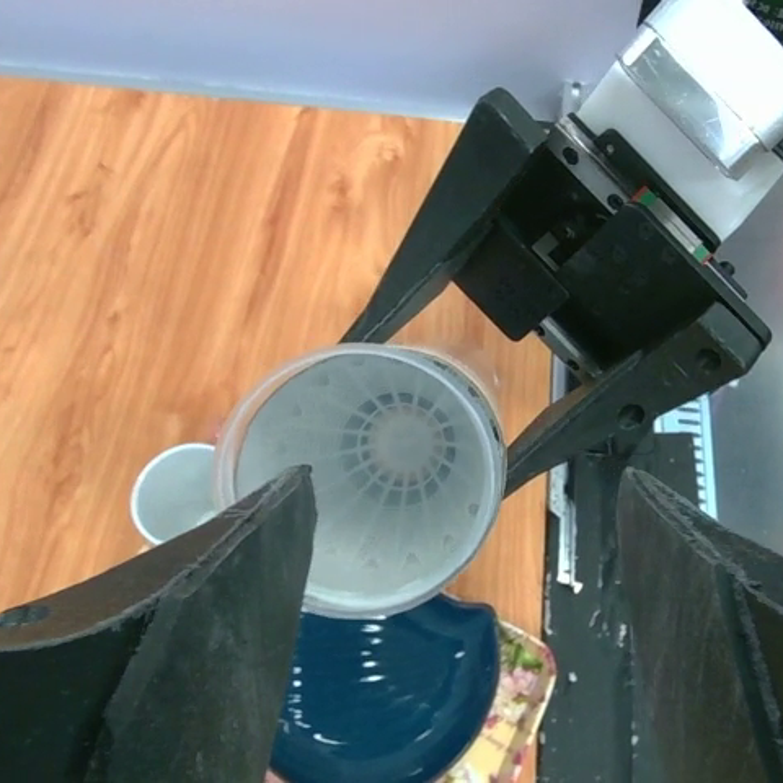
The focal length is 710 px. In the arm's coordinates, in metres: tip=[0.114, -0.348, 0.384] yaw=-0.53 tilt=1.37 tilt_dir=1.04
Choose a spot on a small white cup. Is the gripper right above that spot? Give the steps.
Small white cup: at (172, 490)
Going straight down, the gripper lands at: (463, 513)
Offset right in the image ≈ -0.190 m
Offset up in the image ≈ 0.104 m
Image right, in the arm's axes = (cos(yaw), sin(yaw)) = (cos(-0.53), sin(-0.53)) = (0.863, -0.506)
Image up, in the arm's axes = (-sin(yaw), cos(yaw)) = (0.506, 0.863)
Move = offset right * image right + offset up * image up = -0.190 * (0.863, -0.506) + 0.104 * (0.506, 0.863) = (-0.111, 0.186) m
New position = tip + move = (0.114, -0.348) + (-0.111, 0.186) = (0.003, -0.162) m
Distance to move = sqrt((-0.111)^2 + 0.186^2) = 0.217 m
Lined up (within 0.02 m)? 0.217 >= 0.02, so no
